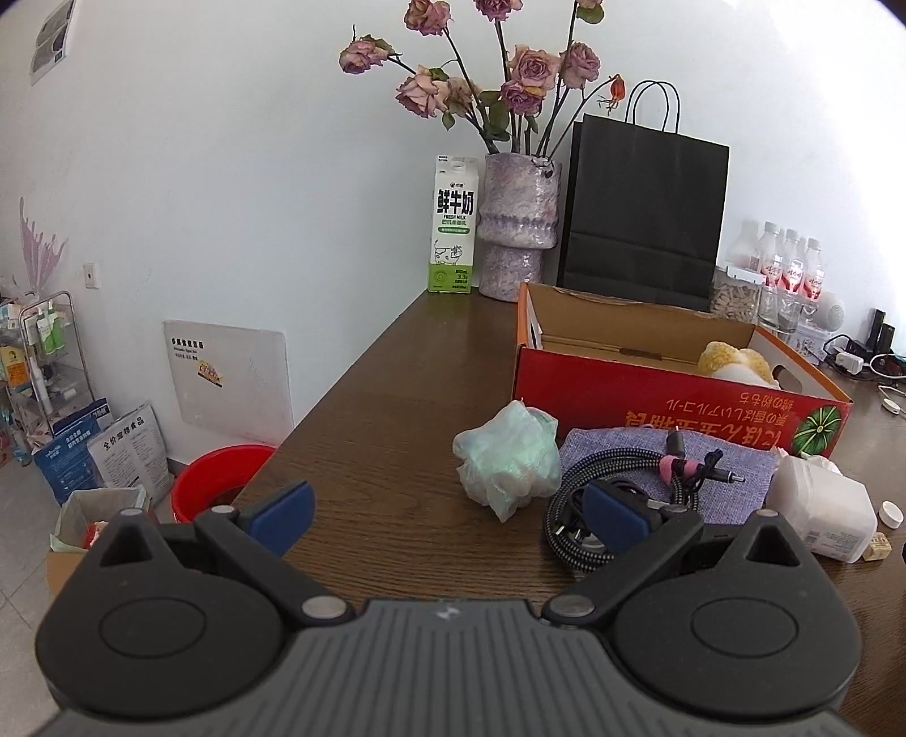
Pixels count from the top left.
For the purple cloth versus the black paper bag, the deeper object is the black paper bag.
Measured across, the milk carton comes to 68 mm.
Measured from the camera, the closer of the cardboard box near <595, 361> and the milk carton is the cardboard box.
